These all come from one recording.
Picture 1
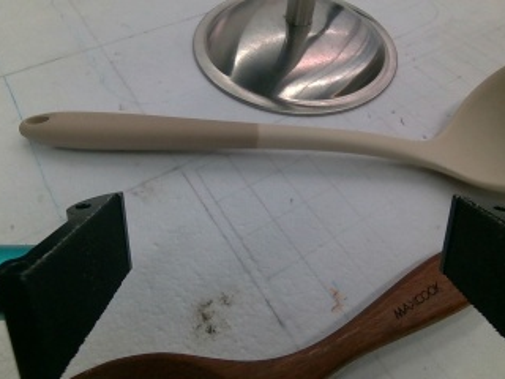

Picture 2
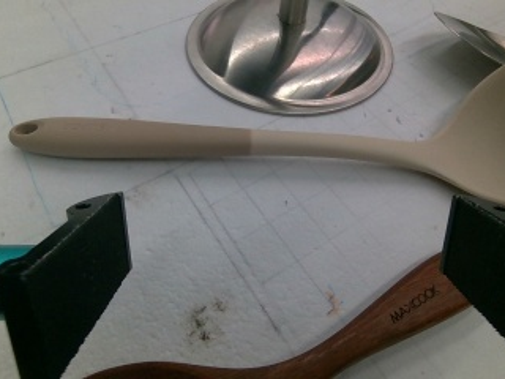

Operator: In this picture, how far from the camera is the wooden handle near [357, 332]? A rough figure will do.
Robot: About 13 cm
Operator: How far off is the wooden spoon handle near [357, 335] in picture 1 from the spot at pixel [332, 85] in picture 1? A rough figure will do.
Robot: About 16 cm
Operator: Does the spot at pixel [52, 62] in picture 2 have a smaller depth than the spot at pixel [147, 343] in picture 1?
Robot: No
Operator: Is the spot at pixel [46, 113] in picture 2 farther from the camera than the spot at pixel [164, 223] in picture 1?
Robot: Yes
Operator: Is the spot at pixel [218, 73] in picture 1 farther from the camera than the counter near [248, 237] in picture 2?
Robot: Yes
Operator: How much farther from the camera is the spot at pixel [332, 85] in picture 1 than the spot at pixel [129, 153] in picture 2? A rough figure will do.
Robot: 5 cm
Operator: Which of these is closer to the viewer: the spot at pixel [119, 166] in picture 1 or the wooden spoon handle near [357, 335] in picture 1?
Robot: The wooden spoon handle near [357, 335] in picture 1
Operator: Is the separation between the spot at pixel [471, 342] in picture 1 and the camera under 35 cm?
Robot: Yes
